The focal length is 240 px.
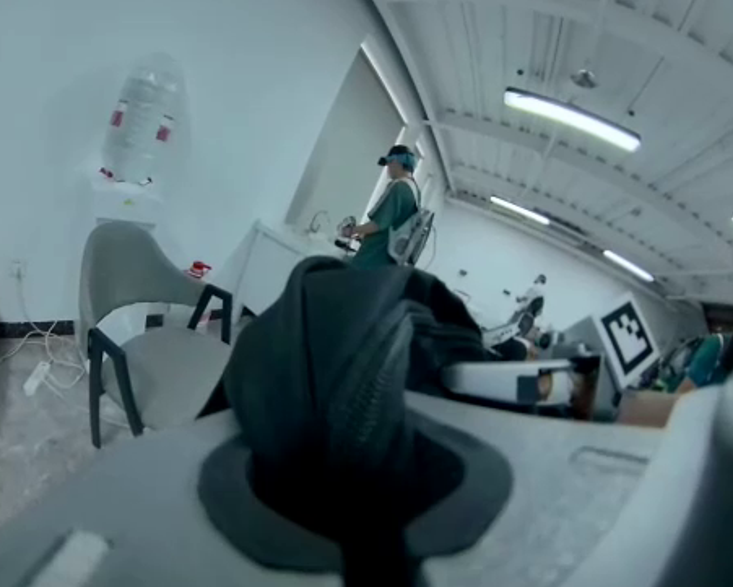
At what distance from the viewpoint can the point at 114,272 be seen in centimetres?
52.6

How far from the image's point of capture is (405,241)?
5.357 ft

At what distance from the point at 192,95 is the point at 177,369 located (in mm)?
1231

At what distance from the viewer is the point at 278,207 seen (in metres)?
1.63

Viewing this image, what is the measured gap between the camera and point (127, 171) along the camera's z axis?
23.94 inches

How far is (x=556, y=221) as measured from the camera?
4.05m

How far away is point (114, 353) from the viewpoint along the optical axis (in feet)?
1.16

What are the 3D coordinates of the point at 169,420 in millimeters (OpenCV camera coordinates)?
(-469, 329, 461)

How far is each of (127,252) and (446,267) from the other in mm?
5628

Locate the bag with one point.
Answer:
(342,389)

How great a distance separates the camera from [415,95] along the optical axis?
243.1 cm

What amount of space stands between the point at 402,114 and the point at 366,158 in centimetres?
86.2

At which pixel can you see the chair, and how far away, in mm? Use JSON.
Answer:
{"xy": [148, 358], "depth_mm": 583}

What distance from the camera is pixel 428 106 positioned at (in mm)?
2477

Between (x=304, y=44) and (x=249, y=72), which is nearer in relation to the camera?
(x=249, y=72)

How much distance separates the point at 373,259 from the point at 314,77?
4.417ft

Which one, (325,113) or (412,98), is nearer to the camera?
(325,113)

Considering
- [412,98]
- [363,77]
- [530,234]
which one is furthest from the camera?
[530,234]

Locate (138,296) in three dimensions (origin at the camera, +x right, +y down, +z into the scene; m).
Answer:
(-0.777, 0.030, 0.637)
